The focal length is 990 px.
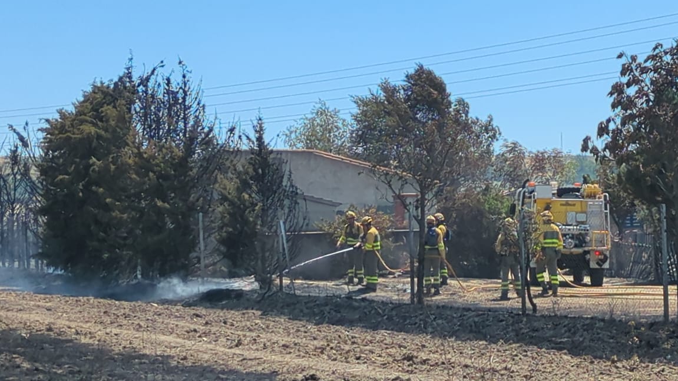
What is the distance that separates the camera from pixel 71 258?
26.5 m

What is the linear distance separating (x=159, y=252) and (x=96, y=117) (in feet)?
18.1

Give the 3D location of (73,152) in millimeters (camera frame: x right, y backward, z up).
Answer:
(-7034, -26715, 1017)

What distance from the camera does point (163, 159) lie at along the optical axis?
81.1 ft

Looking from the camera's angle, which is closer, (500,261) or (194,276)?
(500,261)

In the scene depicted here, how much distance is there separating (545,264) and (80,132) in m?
12.9

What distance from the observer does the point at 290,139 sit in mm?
72451

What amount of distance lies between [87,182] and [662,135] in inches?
661

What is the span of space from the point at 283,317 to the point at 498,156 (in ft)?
128

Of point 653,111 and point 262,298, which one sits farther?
point 262,298

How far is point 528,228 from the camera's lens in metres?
16.6

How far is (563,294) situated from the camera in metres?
21.4

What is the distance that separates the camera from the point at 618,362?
11.8 metres

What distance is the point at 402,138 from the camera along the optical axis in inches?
712

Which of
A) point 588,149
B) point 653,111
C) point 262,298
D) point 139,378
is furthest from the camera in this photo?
point 262,298

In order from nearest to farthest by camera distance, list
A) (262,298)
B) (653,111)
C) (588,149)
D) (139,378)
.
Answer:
(139,378) → (653,111) → (588,149) → (262,298)

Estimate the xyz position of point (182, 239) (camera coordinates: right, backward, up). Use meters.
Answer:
(-3.82, -24.52, -1.21)

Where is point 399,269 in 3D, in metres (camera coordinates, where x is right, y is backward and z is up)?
(1.78, -29.33, -2.34)

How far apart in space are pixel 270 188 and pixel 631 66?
11729mm

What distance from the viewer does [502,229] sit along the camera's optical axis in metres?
17.8

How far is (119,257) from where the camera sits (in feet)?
82.8

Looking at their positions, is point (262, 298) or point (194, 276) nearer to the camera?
point (262, 298)

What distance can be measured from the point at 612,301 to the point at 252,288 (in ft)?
27.4
